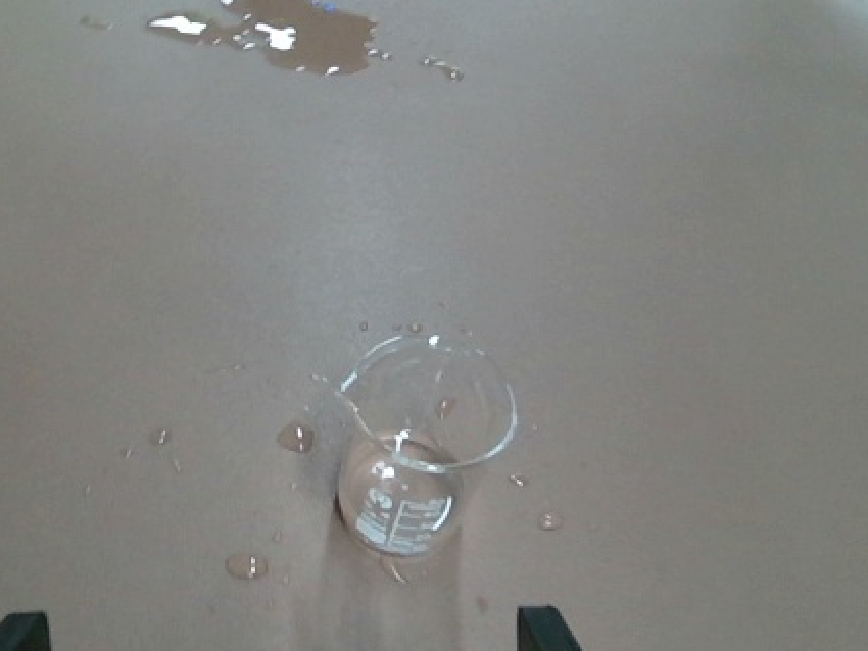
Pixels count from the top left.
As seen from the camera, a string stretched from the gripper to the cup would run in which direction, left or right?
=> right
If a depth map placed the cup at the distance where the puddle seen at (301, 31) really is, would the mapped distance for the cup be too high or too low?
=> too high
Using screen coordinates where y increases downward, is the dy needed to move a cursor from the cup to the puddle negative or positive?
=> negative
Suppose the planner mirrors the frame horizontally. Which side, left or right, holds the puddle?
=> right
